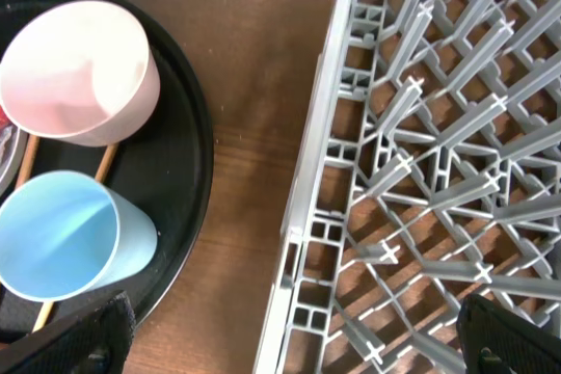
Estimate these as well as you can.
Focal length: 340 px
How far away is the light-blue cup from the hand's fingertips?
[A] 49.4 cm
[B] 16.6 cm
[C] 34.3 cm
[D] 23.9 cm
D
